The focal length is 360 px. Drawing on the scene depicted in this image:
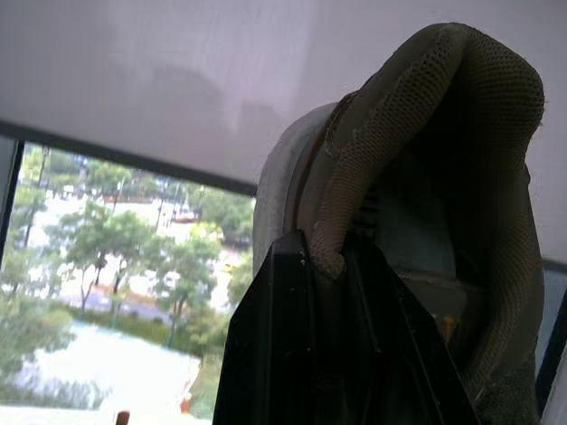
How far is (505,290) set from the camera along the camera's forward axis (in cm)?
8.9

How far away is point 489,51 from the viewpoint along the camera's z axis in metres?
0.07

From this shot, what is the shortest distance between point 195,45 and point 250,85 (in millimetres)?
82

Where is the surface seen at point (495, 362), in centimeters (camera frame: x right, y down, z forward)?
(5.2, 3.7, 8.7)

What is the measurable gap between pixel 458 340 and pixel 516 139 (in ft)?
0.17

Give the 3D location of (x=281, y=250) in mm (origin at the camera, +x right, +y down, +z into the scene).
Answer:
(0, 8, 81)

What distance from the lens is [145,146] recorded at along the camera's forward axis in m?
0.47

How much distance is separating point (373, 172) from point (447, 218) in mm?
45

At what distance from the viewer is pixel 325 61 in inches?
18.75

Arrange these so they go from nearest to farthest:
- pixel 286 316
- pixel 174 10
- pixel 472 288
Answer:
pixel 286 316
pixel 472 288
pixel 174 10

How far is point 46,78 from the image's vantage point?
0.43 m

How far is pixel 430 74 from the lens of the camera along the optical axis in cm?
6.8

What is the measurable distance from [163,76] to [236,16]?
11.8 cm

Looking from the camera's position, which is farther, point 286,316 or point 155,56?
point 155,56

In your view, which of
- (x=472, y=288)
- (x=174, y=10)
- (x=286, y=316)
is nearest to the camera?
(x=286, y=316)

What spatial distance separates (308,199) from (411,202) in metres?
0.04

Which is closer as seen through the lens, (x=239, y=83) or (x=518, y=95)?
(x=518, y=95)

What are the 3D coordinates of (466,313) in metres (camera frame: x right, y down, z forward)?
(0.047, 0.026, 0.092)

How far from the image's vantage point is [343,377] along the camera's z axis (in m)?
0.08

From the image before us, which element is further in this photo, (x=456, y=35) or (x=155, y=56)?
(x=155, y=56)

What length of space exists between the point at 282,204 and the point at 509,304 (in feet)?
0.21

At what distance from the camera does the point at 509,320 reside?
0.09 meters

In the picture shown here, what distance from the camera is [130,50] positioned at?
1.409 feet
